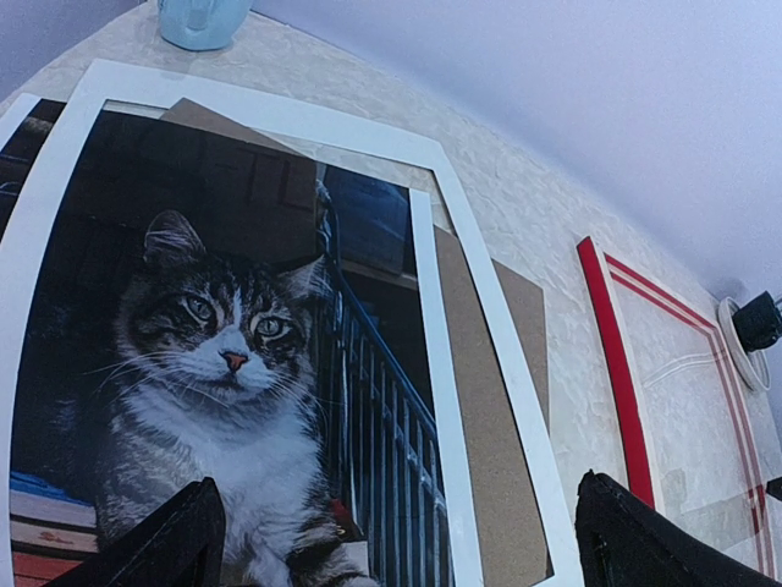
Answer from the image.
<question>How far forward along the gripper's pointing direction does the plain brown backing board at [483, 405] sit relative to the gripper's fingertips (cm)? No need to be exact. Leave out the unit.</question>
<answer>12</answer>
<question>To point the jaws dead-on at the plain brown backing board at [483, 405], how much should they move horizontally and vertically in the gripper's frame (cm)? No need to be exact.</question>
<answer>5 to the right, 7 down</answer>
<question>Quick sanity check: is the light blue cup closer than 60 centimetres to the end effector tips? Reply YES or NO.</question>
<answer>YES.</answer>
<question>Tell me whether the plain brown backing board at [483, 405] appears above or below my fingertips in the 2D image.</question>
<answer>Above.</answer>
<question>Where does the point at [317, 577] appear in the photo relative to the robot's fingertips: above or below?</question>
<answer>Below.</answer>
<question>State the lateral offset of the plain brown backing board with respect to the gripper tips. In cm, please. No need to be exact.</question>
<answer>5 to the right</answer>
